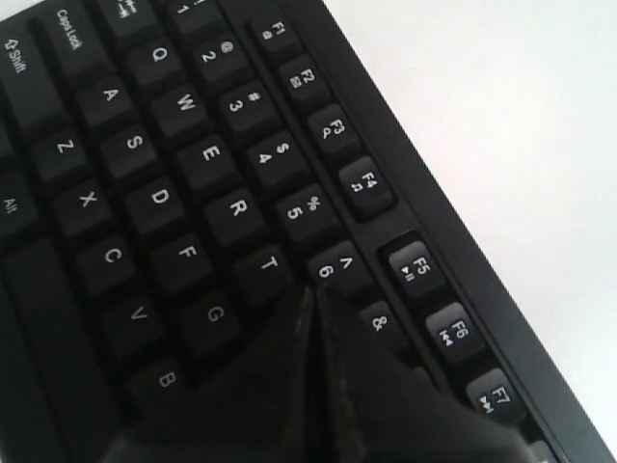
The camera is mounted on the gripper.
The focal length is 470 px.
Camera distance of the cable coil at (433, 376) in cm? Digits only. can't see any cable coil
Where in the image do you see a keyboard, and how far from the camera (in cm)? (159, 198), 14 centimetres
